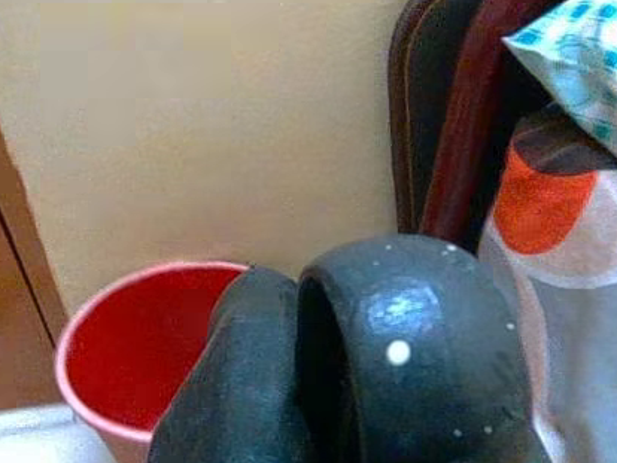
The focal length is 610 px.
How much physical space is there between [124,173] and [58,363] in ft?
0.723

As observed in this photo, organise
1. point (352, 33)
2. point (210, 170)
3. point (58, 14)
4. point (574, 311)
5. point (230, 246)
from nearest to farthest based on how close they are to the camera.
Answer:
point (574, 311)
point (58, 14)
point (352, 33)
point (210, 170)
point (230, 246)

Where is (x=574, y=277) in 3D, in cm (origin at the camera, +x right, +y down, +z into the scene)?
(20.5, 3.6, 47.4)

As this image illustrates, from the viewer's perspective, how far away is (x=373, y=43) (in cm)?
62.2

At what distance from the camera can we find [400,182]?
0.695 meters

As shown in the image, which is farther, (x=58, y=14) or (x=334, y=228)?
(x=334, y=228)

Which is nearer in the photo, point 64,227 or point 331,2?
point 331,2

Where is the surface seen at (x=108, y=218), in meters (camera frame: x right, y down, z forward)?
(-0.232, -0.016, 0.695)

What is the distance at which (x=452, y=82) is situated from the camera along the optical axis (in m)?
0.610

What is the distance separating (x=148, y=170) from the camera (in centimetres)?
66.5

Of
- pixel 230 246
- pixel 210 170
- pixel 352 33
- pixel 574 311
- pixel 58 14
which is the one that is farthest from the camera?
pixel 230 246

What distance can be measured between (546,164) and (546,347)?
5.97 inches

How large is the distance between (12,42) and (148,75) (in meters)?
0.125

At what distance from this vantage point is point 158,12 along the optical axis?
0.564m

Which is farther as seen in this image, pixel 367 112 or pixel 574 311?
pixel 367 112

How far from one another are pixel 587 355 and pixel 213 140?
41.4 cm

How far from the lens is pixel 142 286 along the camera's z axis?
0.737 metres

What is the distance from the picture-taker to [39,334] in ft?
2.591

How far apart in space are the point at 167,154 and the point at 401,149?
0.254 metres

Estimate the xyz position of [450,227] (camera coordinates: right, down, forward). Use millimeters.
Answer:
(150, -4, 646)

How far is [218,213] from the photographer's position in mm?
718

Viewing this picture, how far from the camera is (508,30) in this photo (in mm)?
512

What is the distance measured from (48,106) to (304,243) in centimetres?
33.7
